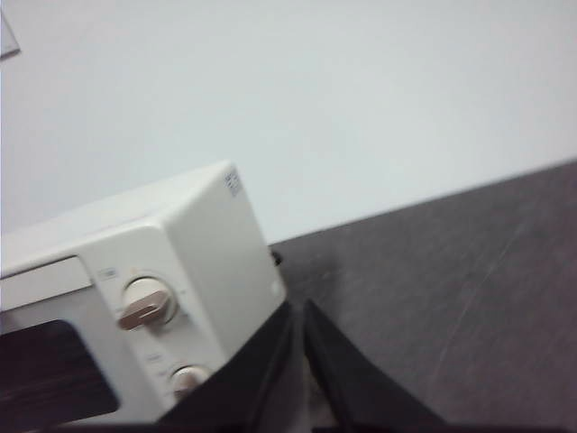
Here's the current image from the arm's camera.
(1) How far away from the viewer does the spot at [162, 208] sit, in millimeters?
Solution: 291 mm
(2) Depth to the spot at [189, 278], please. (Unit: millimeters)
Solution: 271 mm
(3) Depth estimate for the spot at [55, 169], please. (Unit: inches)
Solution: 29.4 in
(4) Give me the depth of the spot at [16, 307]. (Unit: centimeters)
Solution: 28.7 cm
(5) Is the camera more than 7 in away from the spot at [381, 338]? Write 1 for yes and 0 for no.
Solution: 1
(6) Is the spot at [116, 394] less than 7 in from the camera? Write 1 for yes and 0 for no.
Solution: 0
